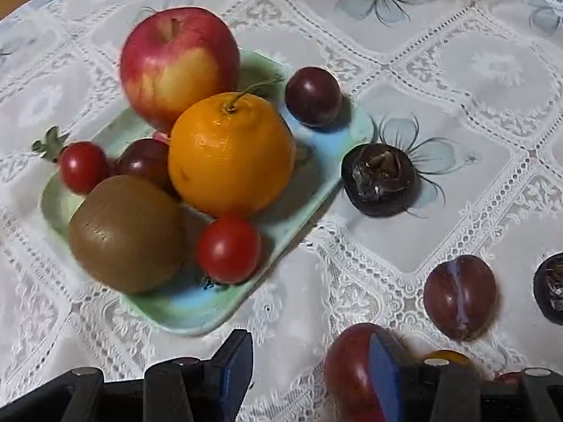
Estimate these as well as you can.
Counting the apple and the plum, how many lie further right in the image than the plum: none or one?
None
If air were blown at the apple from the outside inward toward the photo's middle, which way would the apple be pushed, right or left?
Right
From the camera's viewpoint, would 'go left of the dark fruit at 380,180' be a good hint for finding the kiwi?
Yes
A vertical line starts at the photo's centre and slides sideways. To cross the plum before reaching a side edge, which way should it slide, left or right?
Right
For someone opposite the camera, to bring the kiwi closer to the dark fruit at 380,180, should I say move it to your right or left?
Left
